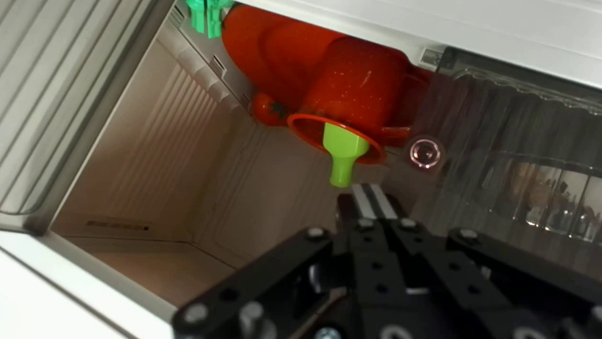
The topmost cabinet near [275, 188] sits 524 millimetres from the camera.
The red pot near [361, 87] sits 278 millimetres from the camera.
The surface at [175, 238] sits 489 millimetres from the camera.
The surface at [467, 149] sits 193 millimetres from the camera.
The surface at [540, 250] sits 188 millimetres from the camera.
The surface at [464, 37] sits 200 millimetres from the camera.
